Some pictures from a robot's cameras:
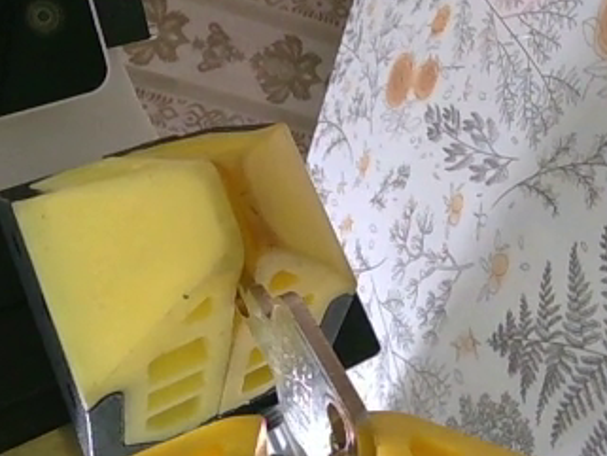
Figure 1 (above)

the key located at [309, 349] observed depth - 4 inches
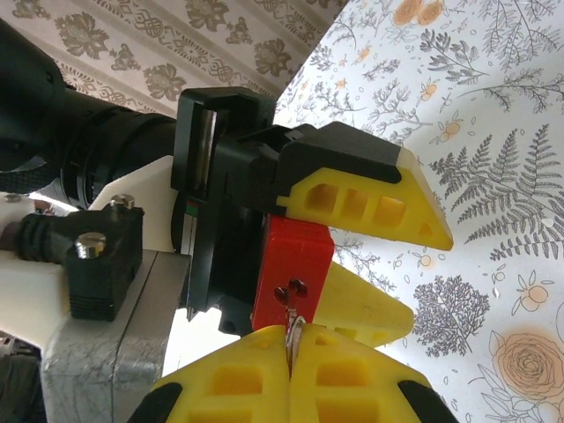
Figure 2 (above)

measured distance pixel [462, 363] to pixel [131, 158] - 10 inches
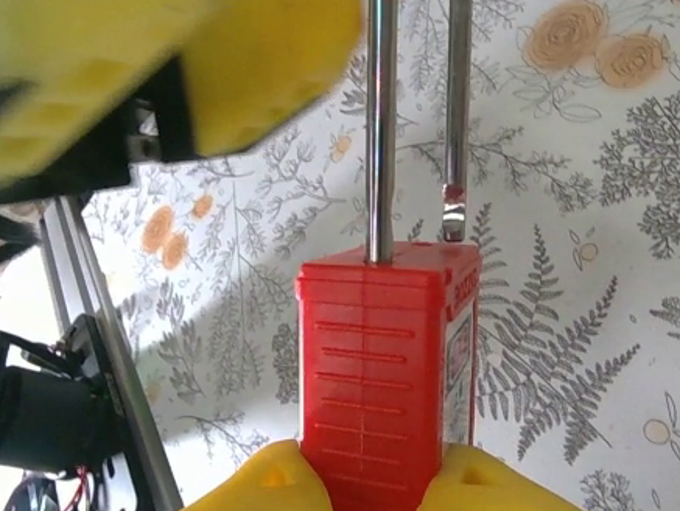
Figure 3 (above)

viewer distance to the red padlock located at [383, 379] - 3 inches
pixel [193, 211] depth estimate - 18 inches
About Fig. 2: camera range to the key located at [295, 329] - 3 inches
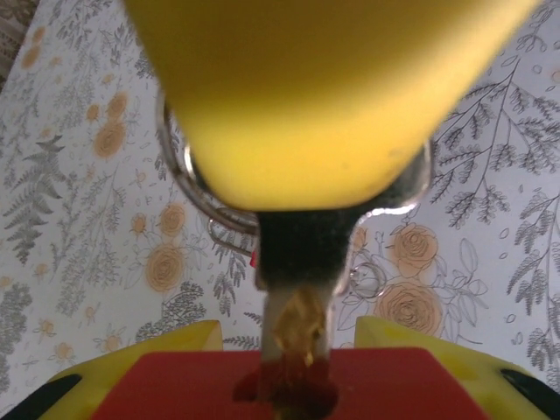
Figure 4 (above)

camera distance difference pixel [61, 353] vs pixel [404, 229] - 3 inches
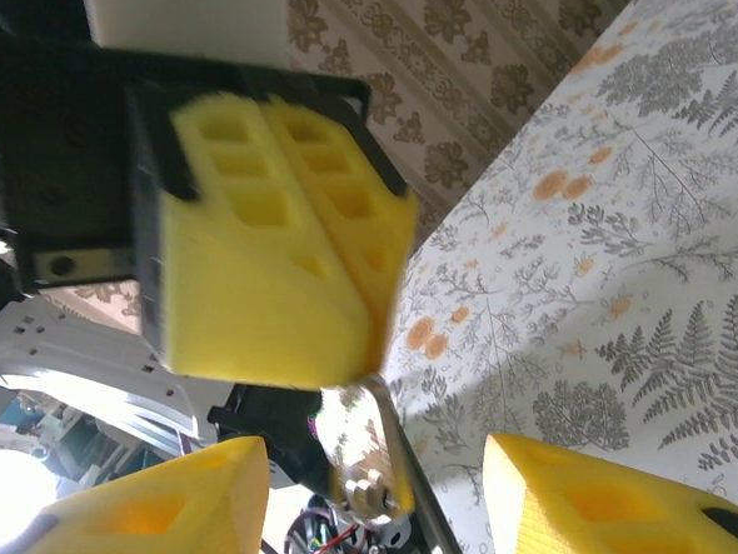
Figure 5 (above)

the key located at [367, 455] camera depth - 3 inches
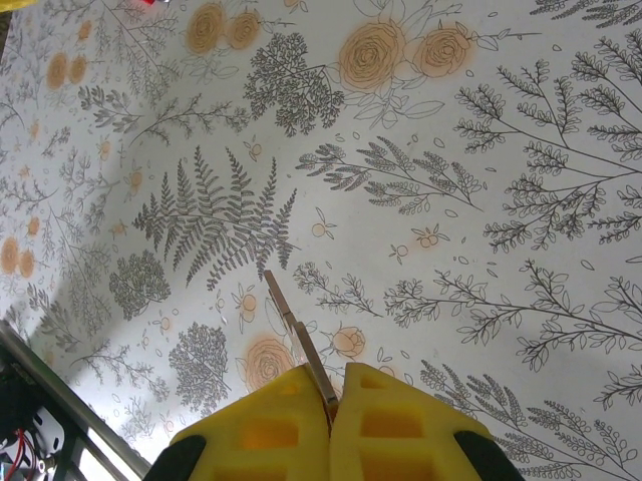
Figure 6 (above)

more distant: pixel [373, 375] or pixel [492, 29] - pixel [492, 29]
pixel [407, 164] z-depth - 8 inches
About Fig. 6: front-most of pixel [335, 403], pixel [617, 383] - pixel [335, 403]
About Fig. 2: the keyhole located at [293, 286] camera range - 4 inches
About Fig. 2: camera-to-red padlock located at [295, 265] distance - 4 inches
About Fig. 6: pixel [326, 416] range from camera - 3 inches
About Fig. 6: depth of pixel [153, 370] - 11 inches
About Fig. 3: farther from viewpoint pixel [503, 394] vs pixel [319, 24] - pixel [503, 394]
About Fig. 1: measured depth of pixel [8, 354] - 6 inches
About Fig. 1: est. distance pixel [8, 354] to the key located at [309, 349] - 3 inches
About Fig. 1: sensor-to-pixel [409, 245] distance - 18 inches
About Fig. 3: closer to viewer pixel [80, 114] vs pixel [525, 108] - pixel [80, 114]
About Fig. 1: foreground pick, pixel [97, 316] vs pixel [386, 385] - pixel [97, 316]
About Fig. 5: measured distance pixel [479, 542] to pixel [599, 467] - 11 inches
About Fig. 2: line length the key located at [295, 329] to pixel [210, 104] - 3 inches
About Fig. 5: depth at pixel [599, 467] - 3 inches
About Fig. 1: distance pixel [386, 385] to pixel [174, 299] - 14 inches
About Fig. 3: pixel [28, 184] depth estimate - 6 inches
